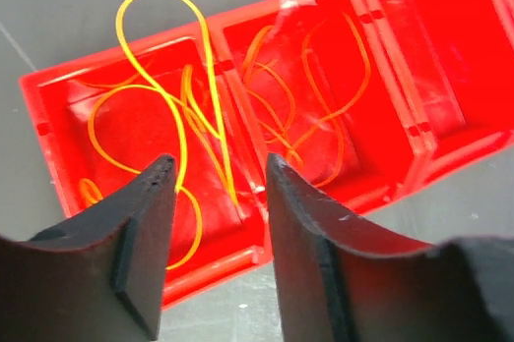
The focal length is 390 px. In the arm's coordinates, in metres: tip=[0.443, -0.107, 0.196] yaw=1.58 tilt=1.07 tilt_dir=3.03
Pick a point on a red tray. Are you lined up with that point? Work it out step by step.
Red tray: at (451, 39)
Going straight down, the gripper lands at: (175, 176)
Error right in the image ≈ 0.249 m
Error up in the image ≈ 0.125 m
Image right, in the arm's axes = (cos(yaw), sin(yaw)) = (cos(1.58), sin(1.58)) = (-0.009, 1.000)
Image up, in the arm's axes = (-sin(yaw), cos(yaw)) = (-1.000, -0.009)
Move = error right × image right + error up × image up = 0.249 × (-0.009, 1.000) + 0.125 × (-1.000, -0.009) = (-0.127, 0.248) m
Goal = tip + move = (0.443, -0.107) + (-0.127, 0.248) = (0.316, 0.141) m
Distance to move = √((-0.127)² + 0.248²) = 0.279 m
Lined up (within 0.02 m)? 0.279 ≥ 0.02, so no
